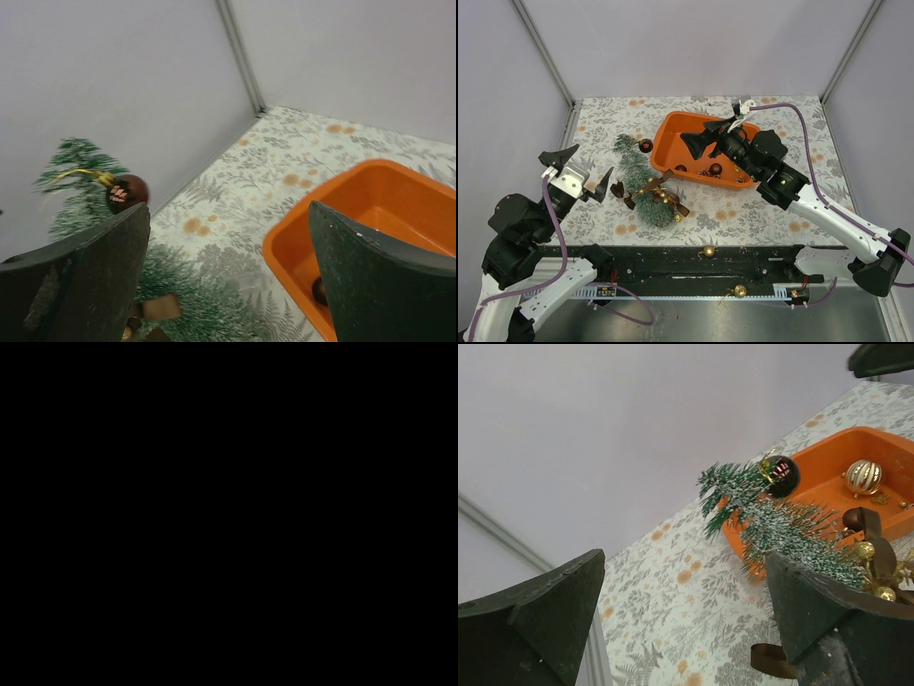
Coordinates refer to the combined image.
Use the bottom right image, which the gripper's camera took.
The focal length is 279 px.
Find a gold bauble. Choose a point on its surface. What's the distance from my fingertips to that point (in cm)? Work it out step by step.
Where the fingertips would meet: at (683, 553), depth ≈ 14.9 cm
Gold bauble: at (863, 477), depth ≈ 57.4 cm
Ahead = object depth - fingertip depth = 57.4 - 14.9 = 42.5 cm
Right of the fingertips ≈ 36.9 cm
Down from the fingertips ≈ -10.5 cm
Total distance = sqrt(ahead^2 + right^2 + down^2) = sqrt(42.5^2 + 36.9^2 + (-10.5)^2) = 57.3 cm
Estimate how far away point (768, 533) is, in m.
0.211
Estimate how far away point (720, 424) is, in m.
0.796
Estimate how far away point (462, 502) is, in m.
0.616
